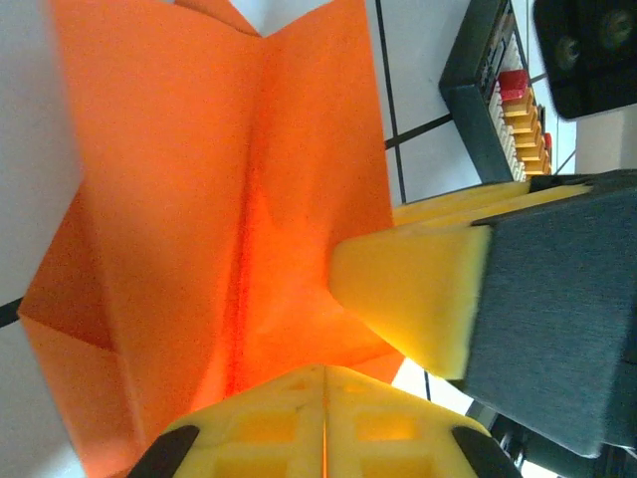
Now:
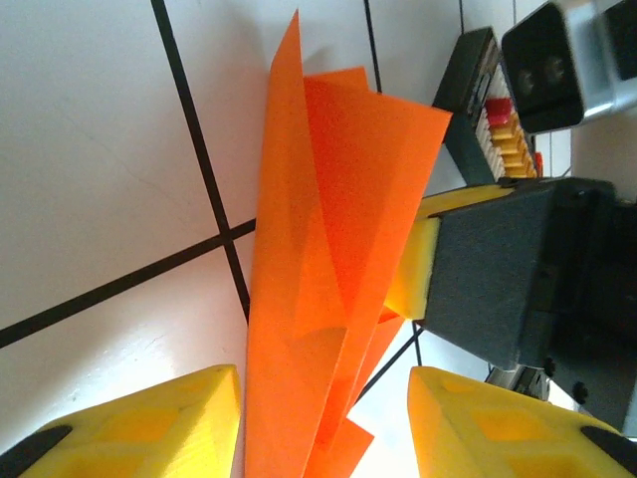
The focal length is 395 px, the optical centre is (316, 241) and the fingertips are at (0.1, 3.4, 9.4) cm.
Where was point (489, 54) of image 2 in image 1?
[504, 21]
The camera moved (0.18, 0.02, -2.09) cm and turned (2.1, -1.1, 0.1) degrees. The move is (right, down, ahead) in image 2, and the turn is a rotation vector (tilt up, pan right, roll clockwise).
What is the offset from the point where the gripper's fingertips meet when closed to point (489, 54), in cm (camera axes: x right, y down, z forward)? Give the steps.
In image 1: (504, 21)
Lens distortion: small
With the camera's turn undone = (504, 21) rotated by (-2.1, 1.1, -0.1) degrees = (509, 37)
Parallax in x = 509 − 489 = 20 px
Pixels from centre = 509 − 316 = 193 px
Depth = (focal length × move right − pixels from centre × move ahead) / parallax = (395 × 0.18 − 193 × (-2.09)) / 20 = (71.1 − (-403.37)) / 20 = 474.47 / 20 = 23.7 cm
Right of the camera ≈ 10.5 cm
Down from the camera ≈ -11.4 cm
Offset = (right, down, depth) − fingertips = (10.5, -11.4, 23.7) − (0.1, 3.4, 9.4) = (10.4, -14.8, 14.3) cm
Is that point where the fingertips would close? no
